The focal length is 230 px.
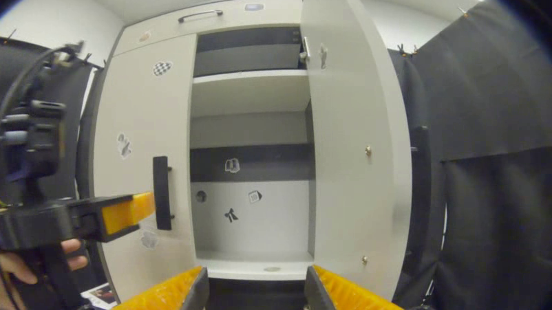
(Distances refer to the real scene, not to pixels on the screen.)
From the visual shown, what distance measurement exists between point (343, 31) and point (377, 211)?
0.10 m

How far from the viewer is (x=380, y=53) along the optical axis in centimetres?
7.3

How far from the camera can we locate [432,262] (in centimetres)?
39.1

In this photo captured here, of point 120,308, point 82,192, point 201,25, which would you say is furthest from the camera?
point 82,192

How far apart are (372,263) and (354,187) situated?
45 millimetres

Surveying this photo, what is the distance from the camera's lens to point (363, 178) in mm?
95

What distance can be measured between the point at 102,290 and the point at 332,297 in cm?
36.5

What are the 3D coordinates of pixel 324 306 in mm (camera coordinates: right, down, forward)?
(25, 77, 77)

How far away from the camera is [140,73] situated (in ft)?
0.66

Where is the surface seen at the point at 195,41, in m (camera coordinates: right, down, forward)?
(-0.087, -0.154, 0.213)

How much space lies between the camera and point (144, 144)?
18.9cm

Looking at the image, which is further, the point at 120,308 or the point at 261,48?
the point at 261,48

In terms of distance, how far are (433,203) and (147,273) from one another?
0.56 m

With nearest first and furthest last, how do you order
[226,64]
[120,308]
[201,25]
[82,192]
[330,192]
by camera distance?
1. [120,308]
2. [330,192]
3. [201,25]
4. [226,64]
5. [82,192]

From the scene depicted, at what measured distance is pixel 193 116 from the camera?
345mm

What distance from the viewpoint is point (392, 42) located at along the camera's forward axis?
0.49 metres

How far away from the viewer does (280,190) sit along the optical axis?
0.34m

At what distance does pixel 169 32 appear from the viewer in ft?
0.70

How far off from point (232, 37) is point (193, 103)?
0.12m

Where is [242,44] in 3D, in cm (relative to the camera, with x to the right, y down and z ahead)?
(-4.1, -17.6, 26.7)

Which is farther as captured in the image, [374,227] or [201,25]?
[201,25]

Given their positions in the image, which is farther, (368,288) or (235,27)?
(235,27)

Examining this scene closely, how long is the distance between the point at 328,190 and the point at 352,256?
0.07 m
